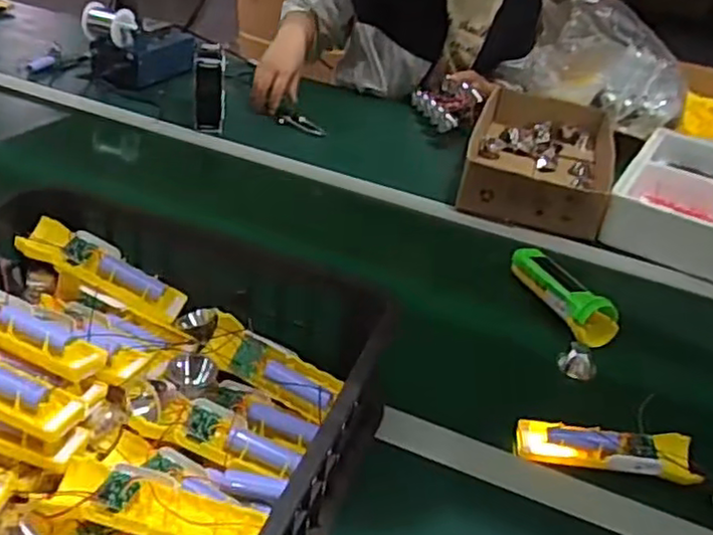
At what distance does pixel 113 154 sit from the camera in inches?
54.01

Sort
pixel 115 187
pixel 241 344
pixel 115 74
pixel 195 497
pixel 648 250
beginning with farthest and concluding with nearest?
pixel 115 187, pixel 115 74, pixel 648 250, pixel 241 344, pixel 195 497

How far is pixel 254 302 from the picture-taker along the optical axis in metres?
0.685

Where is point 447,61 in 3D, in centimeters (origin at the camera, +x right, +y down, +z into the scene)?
(18.2, -41.4, 140.5)

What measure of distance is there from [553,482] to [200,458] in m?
0.322

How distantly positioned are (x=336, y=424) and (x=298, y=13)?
111.4 centimetres

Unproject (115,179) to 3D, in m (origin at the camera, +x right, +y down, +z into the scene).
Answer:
(-0.490, -0.178, 1.410)

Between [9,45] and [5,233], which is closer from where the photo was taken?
[5,233]

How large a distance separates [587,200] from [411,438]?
0.501 meters

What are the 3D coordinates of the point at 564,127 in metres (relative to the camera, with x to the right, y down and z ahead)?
(0.398, -0.269, 1.336)

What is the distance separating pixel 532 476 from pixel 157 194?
1000 millimetres

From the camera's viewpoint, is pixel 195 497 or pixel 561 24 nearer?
pixel 195 497

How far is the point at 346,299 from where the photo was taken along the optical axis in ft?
2.052

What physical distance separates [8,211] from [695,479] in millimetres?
684

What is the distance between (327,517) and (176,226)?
0.315 meters

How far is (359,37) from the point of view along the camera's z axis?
140.7 cm

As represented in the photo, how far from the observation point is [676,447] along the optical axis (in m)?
0.678

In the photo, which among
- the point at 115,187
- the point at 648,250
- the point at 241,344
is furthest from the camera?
the point at 115,187

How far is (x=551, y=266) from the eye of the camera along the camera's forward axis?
2.923 ft

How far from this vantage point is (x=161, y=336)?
2.177 feet

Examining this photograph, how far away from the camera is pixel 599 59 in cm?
146.1

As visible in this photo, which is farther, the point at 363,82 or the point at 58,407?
the point at 363,82

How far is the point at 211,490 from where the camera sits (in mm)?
508
